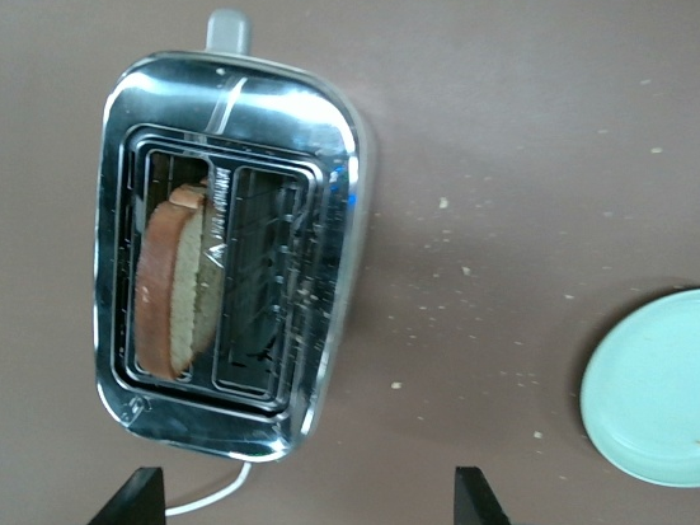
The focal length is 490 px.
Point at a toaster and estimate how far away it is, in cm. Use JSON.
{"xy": [254, 127], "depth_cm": 26.4}
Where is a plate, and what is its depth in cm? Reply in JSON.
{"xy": [663, 378], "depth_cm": 46.0}
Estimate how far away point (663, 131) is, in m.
0.41
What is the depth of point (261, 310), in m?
0.31
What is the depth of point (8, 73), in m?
0.45
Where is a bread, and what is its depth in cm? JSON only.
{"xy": [178, 282], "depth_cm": 25.7}
